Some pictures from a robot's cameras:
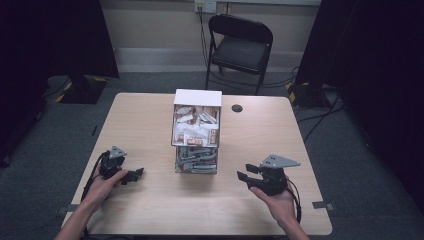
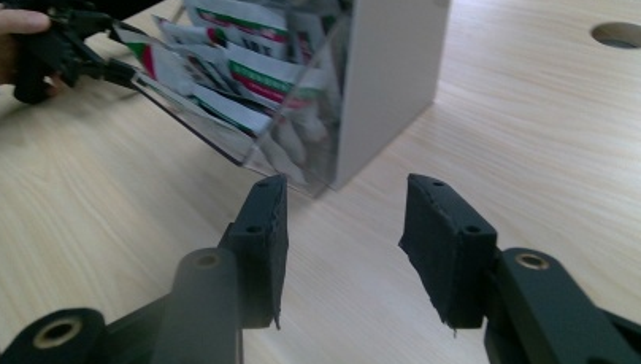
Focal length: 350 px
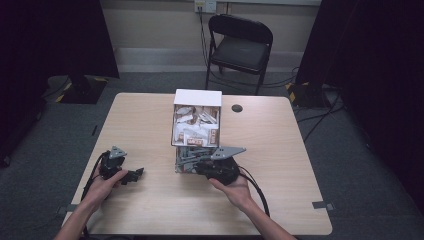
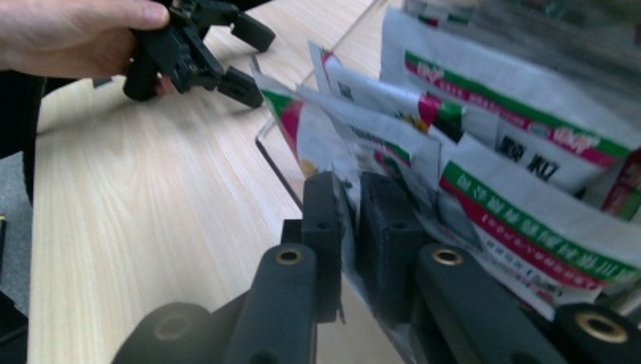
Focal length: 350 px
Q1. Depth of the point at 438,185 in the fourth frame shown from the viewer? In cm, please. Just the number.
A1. 10.5

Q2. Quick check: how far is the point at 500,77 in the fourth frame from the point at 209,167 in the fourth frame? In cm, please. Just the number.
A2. 21.7

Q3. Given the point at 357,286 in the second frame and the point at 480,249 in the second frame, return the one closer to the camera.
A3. point at 480,249 in the second frame

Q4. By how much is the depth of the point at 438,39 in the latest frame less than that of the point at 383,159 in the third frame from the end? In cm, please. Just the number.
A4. 17.4

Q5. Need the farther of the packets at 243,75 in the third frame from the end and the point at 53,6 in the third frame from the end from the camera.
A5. point at 53,6 in the third frame from the end

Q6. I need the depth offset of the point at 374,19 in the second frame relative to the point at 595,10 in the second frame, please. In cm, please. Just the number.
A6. -16.9

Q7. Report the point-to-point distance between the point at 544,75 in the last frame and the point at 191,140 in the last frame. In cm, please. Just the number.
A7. 26.0

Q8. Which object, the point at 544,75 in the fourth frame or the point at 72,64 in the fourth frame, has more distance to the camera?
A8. point at 72,64 in the fourth frame

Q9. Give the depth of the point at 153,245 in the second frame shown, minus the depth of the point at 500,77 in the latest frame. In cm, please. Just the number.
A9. 15.9

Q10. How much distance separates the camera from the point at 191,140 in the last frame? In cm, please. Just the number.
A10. 28.3

